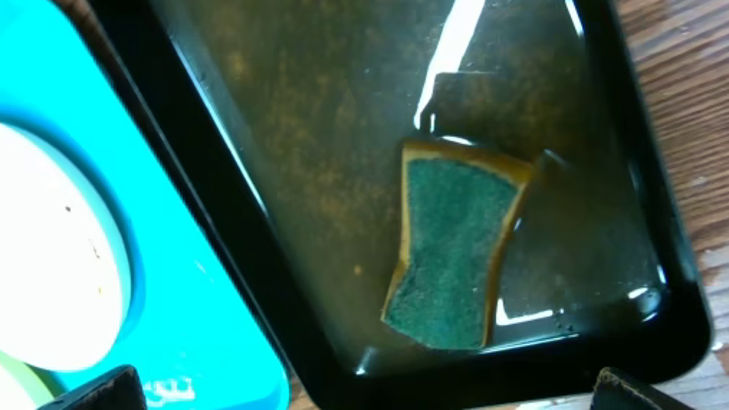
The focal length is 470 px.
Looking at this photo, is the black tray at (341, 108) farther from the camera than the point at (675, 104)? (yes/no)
yes

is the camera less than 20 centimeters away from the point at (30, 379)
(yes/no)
no

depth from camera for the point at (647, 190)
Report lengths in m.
around 0.190 meters

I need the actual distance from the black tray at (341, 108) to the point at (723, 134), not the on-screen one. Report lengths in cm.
around 16.0 centimeters

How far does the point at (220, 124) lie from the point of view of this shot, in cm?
around 24.6 centimeters

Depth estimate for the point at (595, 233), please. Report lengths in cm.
around 20.8 centimeters

